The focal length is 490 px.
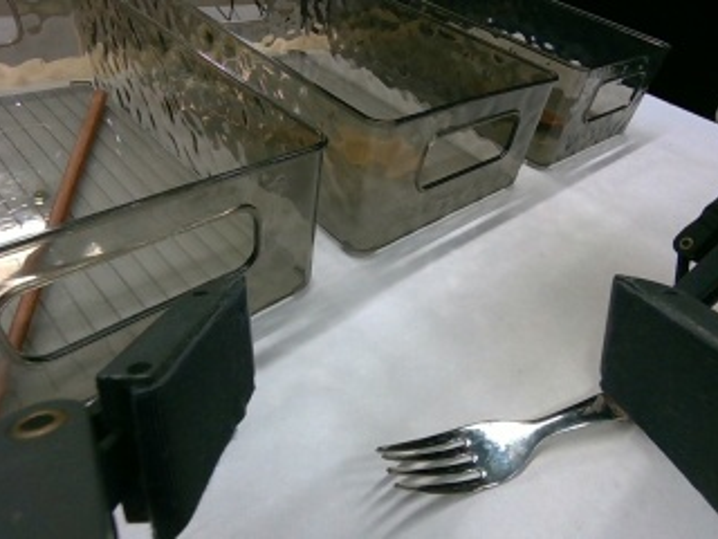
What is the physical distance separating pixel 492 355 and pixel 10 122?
12.34 inches

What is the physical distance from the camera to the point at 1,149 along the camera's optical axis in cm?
28.5

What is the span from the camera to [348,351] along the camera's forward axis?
0.688 feet

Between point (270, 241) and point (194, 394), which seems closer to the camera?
point (194, 394)

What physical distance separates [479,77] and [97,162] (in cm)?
24.4

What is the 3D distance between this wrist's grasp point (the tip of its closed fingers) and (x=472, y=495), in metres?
0.094

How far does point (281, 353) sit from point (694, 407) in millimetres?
158

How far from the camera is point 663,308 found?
0.078m

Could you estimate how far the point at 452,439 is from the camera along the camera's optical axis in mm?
180

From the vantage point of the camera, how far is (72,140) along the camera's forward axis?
30.1 centimetres

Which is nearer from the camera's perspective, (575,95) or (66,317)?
(66,317)

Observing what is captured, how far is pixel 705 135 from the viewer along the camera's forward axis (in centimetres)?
44.6

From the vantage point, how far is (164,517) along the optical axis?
0.071 metres

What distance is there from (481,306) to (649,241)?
0.148m

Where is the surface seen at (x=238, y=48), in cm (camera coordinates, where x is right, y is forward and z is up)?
(-6.3, 26.2, 11.7)

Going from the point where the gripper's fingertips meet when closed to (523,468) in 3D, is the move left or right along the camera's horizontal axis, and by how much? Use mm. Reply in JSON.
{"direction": "right", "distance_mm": 44}

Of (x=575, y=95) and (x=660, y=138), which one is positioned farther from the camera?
(x=660, y=138)

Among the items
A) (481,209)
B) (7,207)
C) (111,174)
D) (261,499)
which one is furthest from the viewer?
(481,209)

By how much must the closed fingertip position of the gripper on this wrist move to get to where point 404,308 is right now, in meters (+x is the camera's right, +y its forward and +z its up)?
(0.005, 0.120, -0.011)

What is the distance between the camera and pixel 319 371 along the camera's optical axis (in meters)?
0.200

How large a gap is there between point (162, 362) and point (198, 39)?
0.896ft

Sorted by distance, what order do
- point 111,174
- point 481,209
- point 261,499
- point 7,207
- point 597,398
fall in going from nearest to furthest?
1. point 261,499
2. point 597,398
3. point 7,207
4. point 111,174
5. point 481,209

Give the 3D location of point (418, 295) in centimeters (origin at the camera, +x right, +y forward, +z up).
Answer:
(3.0, 24.1, -1.3)

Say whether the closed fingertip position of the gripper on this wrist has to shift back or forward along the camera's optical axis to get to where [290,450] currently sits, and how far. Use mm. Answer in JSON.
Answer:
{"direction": "forward", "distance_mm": 62}

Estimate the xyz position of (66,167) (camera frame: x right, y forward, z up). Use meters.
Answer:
(-0.162, 0.280, 0.057)

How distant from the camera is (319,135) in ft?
0.620

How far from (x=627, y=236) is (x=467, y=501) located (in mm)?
218
